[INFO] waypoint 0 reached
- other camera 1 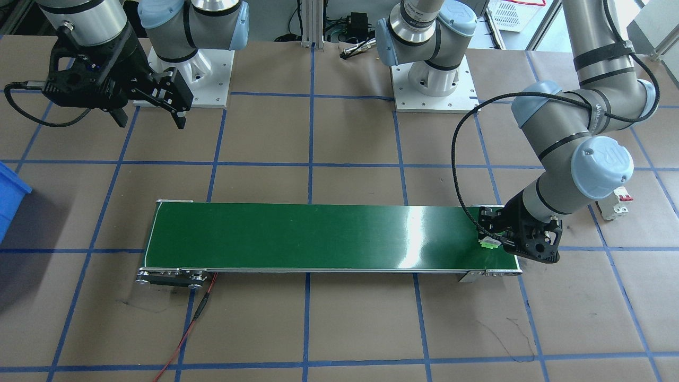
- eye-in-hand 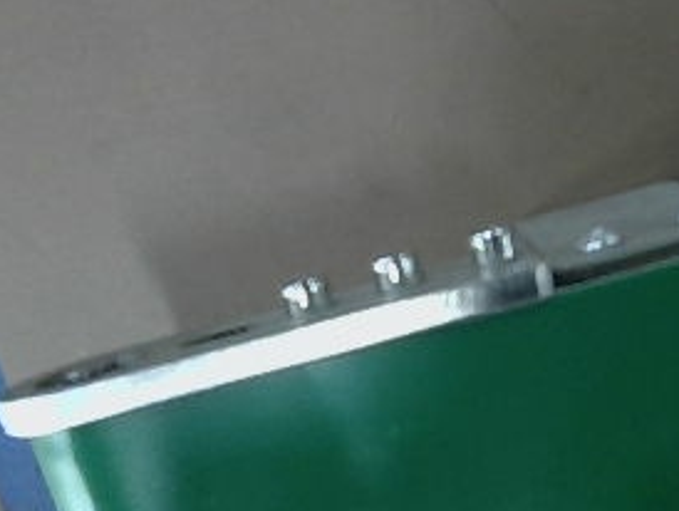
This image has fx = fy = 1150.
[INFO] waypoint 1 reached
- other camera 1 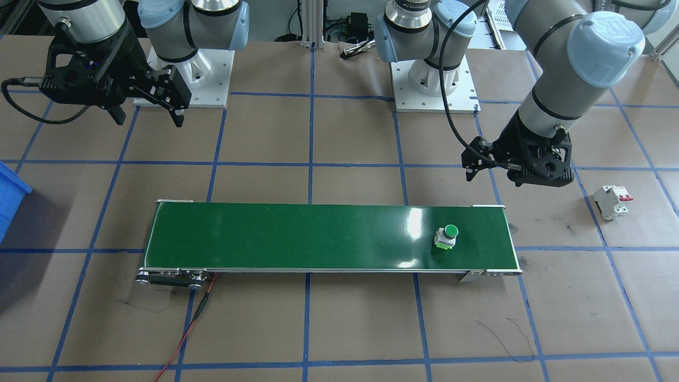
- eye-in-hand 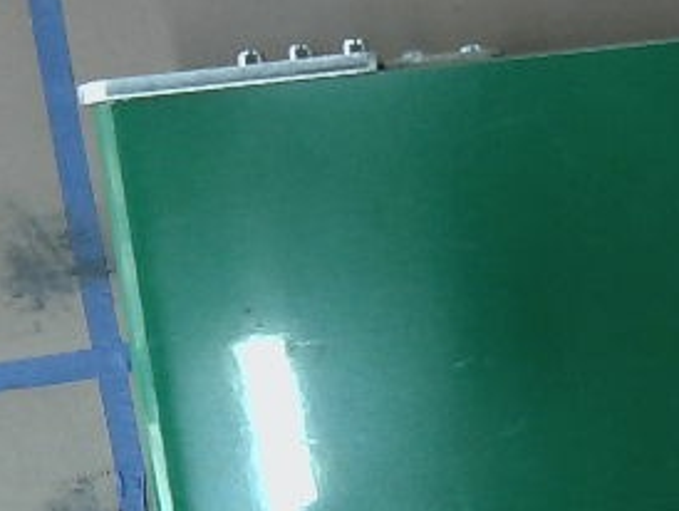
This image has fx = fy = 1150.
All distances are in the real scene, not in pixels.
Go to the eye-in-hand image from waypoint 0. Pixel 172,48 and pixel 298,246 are 4.4 cm apart.
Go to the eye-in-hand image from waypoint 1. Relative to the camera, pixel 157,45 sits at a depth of 39.5 cm.
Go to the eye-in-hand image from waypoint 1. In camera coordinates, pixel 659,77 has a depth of 30.6 cm.
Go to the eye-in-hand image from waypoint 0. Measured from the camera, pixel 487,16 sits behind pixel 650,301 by 6.5 cm.
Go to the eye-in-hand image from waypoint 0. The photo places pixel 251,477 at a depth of 16.8 cm.
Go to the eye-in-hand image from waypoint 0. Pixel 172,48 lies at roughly 23.2 cm from the camera.
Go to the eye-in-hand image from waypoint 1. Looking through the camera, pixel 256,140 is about 32.1 cm away.
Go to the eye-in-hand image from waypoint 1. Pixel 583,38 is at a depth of 37.5 cm.
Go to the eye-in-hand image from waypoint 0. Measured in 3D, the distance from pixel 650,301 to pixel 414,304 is 3.4 cm.
